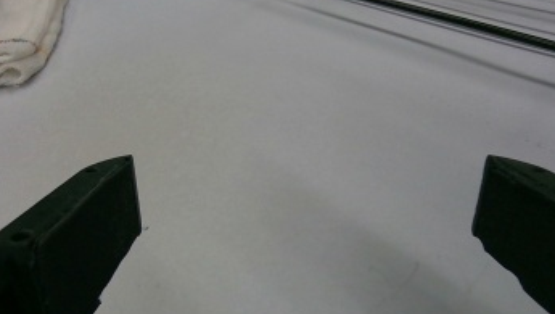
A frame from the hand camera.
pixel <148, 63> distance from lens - 25.1 centimeters.
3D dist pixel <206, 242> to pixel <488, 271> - 11.5 centimeters.
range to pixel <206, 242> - 16.1 centimeters.
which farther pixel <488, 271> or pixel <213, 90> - Pixel <213, 90>.
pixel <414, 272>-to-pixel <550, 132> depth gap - 2.2 centimeters.
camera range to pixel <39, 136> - 22.8 centimeters.
